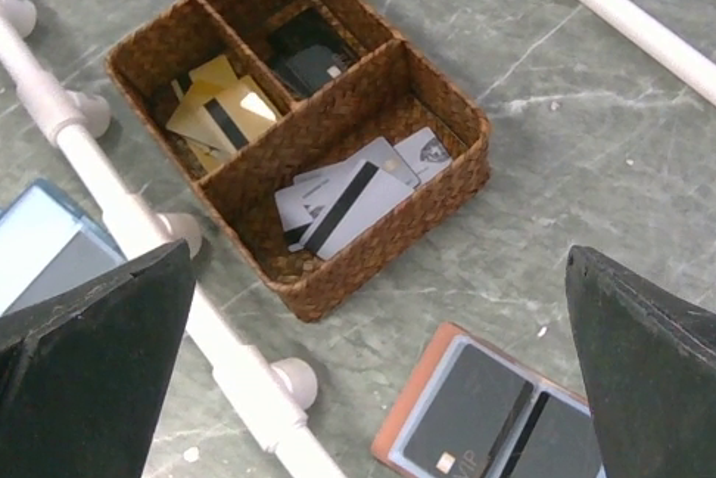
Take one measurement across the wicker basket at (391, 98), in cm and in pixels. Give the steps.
Actual span ≈ 19.0 cm
Edge pixels: (199, 198), (400, 35)
Span in the image = √((400 - 199)² + (198 - 35)²) = 259 px
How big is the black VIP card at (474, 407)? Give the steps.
Actual span ≈ 8.6 cm
Edge pixels: (435, 477), (500, 363)
Span in the image = √((500 - 435)² + (477 - 363)²) = 131 px
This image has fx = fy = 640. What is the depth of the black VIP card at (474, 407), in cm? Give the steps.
Depth = focal length · actual span / span in the image = 640 · 8.6 / 131 = 42.0 cm
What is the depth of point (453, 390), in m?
0.436
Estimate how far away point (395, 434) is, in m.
0.436
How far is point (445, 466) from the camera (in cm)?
41.9
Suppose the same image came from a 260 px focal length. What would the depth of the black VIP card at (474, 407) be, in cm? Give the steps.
Depth = focal length · actual span / span in the image = 260 · 8.6 / 131 = 17.1 cm
